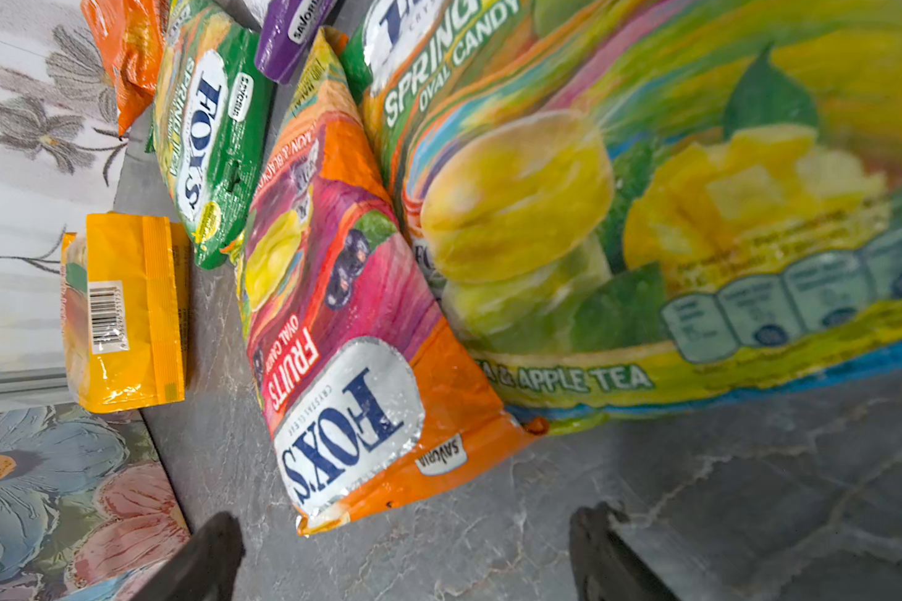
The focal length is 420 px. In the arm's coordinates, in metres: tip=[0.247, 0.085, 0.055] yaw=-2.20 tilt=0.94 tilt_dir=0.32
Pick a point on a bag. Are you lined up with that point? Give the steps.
Bag: at (671, 130)
Going straight down, the gripper lands at: (515, 483)
Error right in the image ~ 0.051 m
Error up in the image ~ 0.076 m
Image right, in the arm's axes = (cos(yaw), sin(yaw)) = (cos(-2.20), sin(-2.20)) = (-0.589, -0.808)
Image up, in the arm's axes = (-sin(yaw), cos(yaw)) = (0.808, -0.589)
Move = error right * image right + error up * image up = 0.051 * (-0.589, -0.808) + 0.076 * (0.808, -0.589) = (0.031, -0.086) m
Goal = tip + move = (0.247, 0.085) + (0.031, -0.086) = (0.278, -0.001) m
Distance to move = sqrt(0.031**2 + (-0.086)**2) = 0.091 m
Lined up (within 0.02 m)? 0.091 >= 0.02, so no
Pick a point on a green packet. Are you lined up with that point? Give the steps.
Green packet: at (214, 91)
Going straight down, the gripper lands at: (515, 483)
Error right in the image ~ -0.172 m
Error up in the image ~ 0.164 m
Image right, in the arm's axes = (cos(yaw), sin(yaw)) = (cos(-2.20), sin(-2.20)) = (-0.589, -0.808)
Image up, in the arm's axes = (-sin(yaw), cos(yaw)) = (0.808, -0.589)
Move = error right * image right + error up * image up = -0.172 * (-0.589, -0.808) + 0.164 * (0.808, -0.589) = (0.234, 0.042) m
Goal = tip + move = (0.247, 0.085) + (0.234, 0.042) = (0.481, 0.127) m
Distance to move = sqrt(0.234**2 + 0.042**2) = 0.238 m
Lined up (within 0.02 m)? 0.238 >= 0.02, so no
